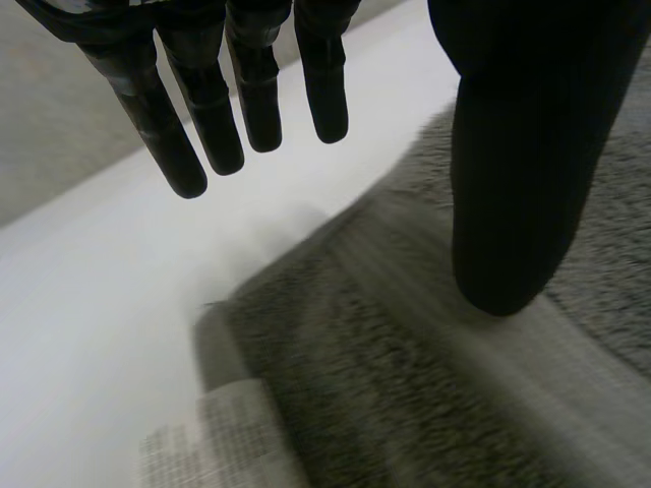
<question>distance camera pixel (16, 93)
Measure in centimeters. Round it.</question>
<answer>roughly 49 cm</answer>
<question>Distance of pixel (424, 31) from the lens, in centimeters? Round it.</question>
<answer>roughly 52 cm</answer>
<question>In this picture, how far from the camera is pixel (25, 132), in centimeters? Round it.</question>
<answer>roughly 51 cm</answer>
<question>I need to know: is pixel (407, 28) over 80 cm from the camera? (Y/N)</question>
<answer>N</answer>
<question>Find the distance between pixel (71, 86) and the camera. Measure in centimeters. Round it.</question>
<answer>roughly 52 cm</answer>
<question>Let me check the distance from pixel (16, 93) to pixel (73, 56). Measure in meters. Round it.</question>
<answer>roughly 0.08 m</answer>
